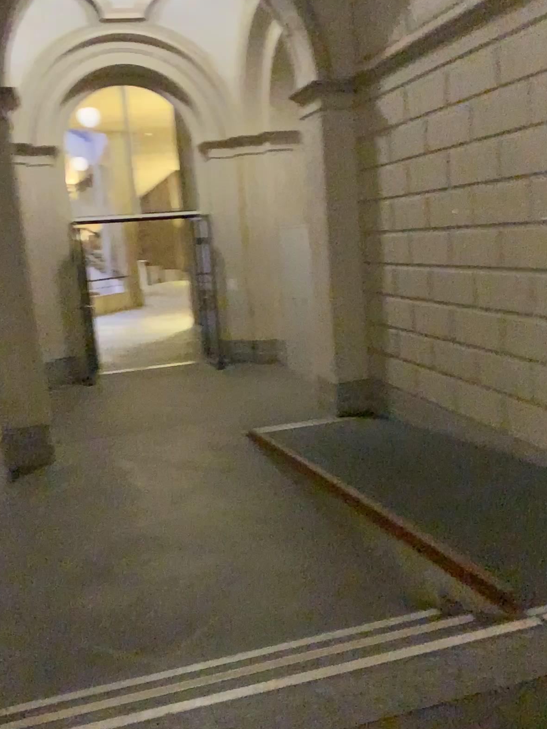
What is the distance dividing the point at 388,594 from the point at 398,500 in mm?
630

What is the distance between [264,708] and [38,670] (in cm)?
145

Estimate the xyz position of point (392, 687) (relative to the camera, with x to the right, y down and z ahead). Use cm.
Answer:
(37, 100, 230)

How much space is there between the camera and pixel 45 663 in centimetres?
330

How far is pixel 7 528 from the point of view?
4857 mm

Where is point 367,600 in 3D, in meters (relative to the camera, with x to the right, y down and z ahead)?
(0.46, 1.14, 3.58)

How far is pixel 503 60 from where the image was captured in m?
4.46

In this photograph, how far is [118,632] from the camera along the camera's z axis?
350cm

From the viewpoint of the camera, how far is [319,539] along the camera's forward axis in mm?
4394

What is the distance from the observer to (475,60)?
15.6 ft

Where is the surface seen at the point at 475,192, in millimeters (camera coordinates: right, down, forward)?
(1367, -1165, 4946)

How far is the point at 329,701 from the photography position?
88.5 inches

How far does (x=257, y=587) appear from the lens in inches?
152

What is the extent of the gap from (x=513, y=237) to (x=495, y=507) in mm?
1768

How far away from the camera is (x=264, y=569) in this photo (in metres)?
4.06
